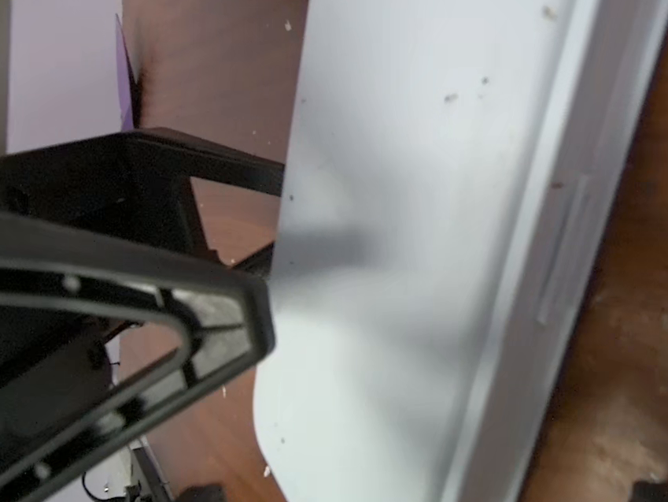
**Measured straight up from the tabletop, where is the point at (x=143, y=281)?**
Relative to the tabletop, the height of the point at (x=143, y=281) is 7.6 centimetres.

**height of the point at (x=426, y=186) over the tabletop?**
Measured up from the tabletop, the point at (x=426, y=186) is at 3.0 centimetres.

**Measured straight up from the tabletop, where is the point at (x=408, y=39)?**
Relative to the tabletop, the height of the point at (x=408, y=39) is 3.1 centimetres.

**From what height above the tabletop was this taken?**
The camera is 9.5 centimetres above the tabletop.

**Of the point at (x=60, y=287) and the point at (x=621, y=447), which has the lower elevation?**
The one that's lower is the point at (x=621, y=447).

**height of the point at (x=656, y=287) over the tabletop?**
Relative to the tabletop, the height of the point at (x=656, y=287) is 0.0 centimetres.

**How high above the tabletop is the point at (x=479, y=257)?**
The point at (x=479, y=257) is 2.9 centimetres above the tabletop.

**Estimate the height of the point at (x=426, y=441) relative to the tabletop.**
The point at (x=426, y=441) is 2.8 centimetres above the tabletop.

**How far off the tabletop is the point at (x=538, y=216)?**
Measured up from the tabletop, the point at (x=538, y=216) is at 2.4 centimetres.

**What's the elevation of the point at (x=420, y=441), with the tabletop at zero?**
Measured up from the tabletop, the point at (x=420, y=441) is at 2.8 centimetres.

